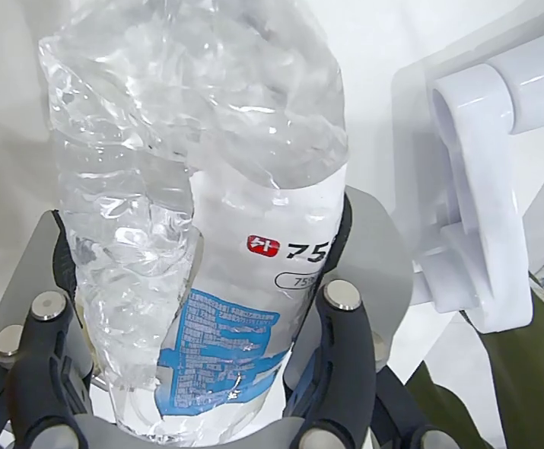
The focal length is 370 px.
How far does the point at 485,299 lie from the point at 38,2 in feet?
0.538

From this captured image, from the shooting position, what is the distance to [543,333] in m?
0.575

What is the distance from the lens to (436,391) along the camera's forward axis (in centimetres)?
65.1

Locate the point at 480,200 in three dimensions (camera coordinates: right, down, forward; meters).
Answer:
(0.059, -0.007, 0.113)

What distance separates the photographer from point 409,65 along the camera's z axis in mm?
112

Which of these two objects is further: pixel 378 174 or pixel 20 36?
pixel 378 174

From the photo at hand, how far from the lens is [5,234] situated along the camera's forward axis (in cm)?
13.0

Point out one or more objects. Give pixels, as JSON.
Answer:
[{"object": "bottle", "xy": [198, 119]}]

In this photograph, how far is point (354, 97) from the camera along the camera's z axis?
116 mm

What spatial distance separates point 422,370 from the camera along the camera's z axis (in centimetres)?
69.1

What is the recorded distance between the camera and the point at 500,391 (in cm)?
59.3

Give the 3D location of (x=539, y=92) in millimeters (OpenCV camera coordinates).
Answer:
(70, -34, 101)

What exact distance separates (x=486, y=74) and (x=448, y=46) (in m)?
0.015

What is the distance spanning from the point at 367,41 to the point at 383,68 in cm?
1.0

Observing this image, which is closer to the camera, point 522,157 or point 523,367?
point 522,157

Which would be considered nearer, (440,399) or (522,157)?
(522,157)

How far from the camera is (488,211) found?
11.4cm
